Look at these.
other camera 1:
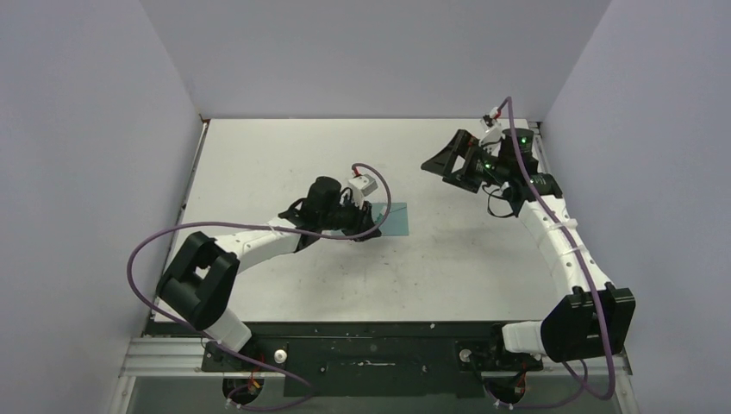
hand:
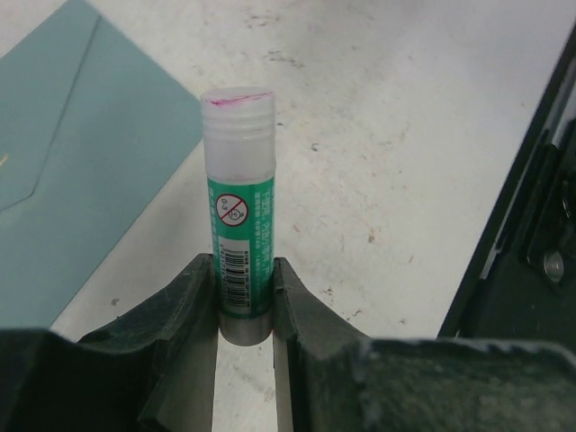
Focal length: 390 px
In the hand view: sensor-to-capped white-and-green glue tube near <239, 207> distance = 11 centimetres
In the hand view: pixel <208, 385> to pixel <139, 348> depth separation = 6 centimetres
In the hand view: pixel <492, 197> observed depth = 38 centimetres
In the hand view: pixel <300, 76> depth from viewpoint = 29 centimetres
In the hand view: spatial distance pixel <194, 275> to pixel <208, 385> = 3 centimetres
